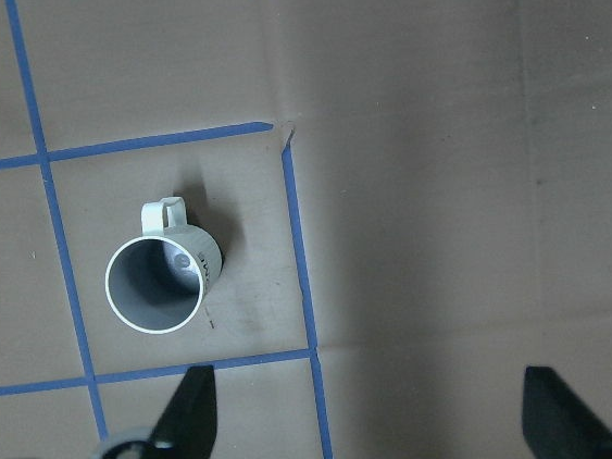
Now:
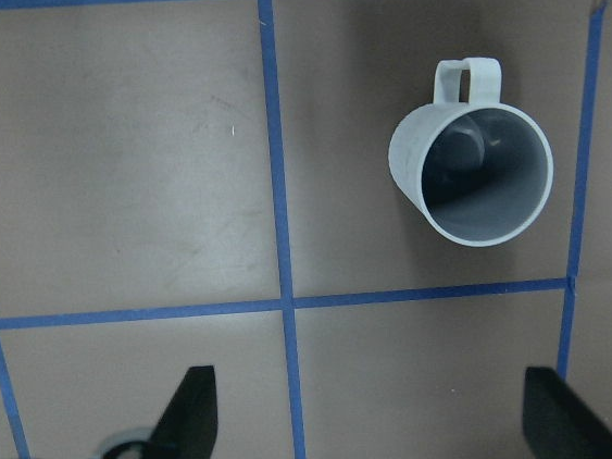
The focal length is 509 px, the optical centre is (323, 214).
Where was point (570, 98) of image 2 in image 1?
[279, 213]
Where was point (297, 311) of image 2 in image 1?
[99, 386]
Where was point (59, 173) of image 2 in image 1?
out of view
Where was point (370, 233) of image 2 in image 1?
hidden
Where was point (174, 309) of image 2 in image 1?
[5, 390]
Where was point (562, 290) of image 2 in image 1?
[308, 359]
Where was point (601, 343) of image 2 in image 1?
[352, 401]
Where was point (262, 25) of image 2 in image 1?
[44, 182]
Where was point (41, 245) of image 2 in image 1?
out of view
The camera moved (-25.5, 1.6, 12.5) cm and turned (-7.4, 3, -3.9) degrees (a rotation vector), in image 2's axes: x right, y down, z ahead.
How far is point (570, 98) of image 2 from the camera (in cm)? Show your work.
In image 1: (279, 213)
Lens distortion: small
Without the rotation = (279, 213) rotated by (7.4, -3, 3.9) degrees = (254, 143)
Shift in x = 254 - 570 = -316 px
Pixels from centre = 254 - 323 = -69 px
Depth = (focal length * move right - pixels from centre * move ahead) / shift = (509 * (-25.5) - (-69) * 12.5) / (-316) = (-12979.5 - (-862.5)) / (-316) = -12117 / (-316) = 38.3 cm
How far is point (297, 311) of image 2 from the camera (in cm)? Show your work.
In image 1: (99, 386)
Lens distortion: small
Without the rotation = (99, 386) rotated by (7.4, -3, 3.9) degrees = (65, 303)
Shift in x = 65 - 297 = -232 px
Pixels from centre = 65 - 323 = -258 px
Depth = (focal length * move right - pixels from centre * move ahead) / shift = (509 * (-25.5) - (-258) * 12.5) / (-232) = (-12979.5 - (-3225)) / (-232) = -9754.5 / (-232) = 42.0 cm
